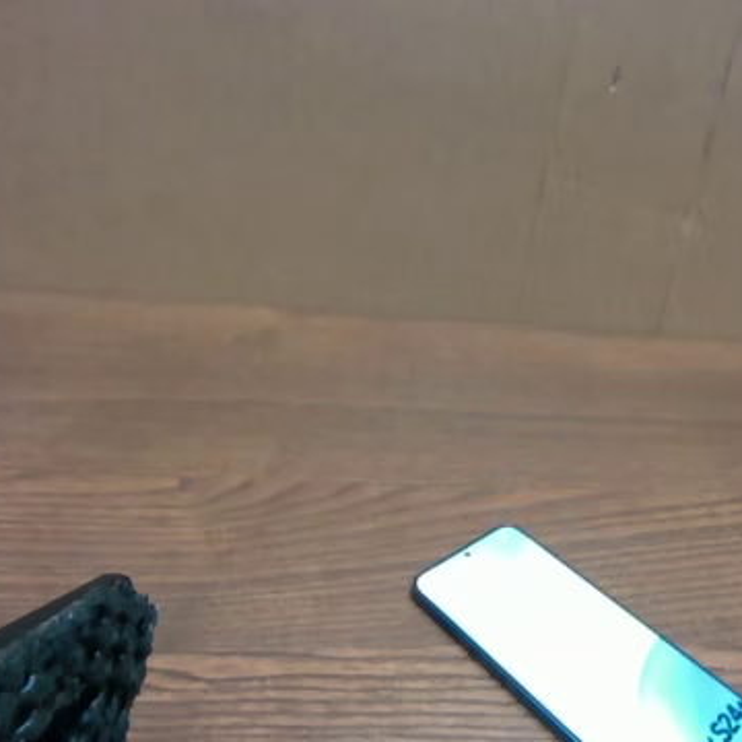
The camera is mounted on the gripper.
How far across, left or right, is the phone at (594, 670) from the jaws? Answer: 56 mm right.
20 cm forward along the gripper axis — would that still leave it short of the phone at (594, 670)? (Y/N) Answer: N.
